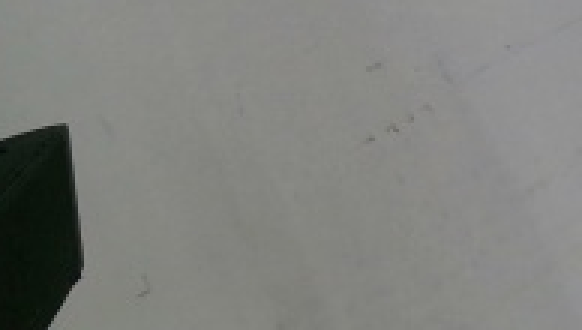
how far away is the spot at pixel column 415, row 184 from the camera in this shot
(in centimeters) Estimated at 27.1 cm.
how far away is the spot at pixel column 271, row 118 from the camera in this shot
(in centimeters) Estimated at 26.6 cm.
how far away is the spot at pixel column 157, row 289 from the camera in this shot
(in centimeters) Estimated at 25.3 cm.
